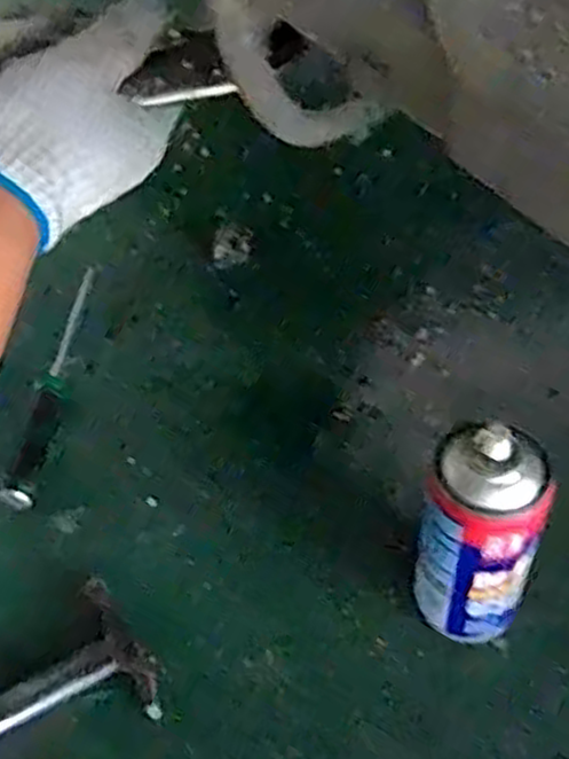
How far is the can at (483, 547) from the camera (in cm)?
49.8
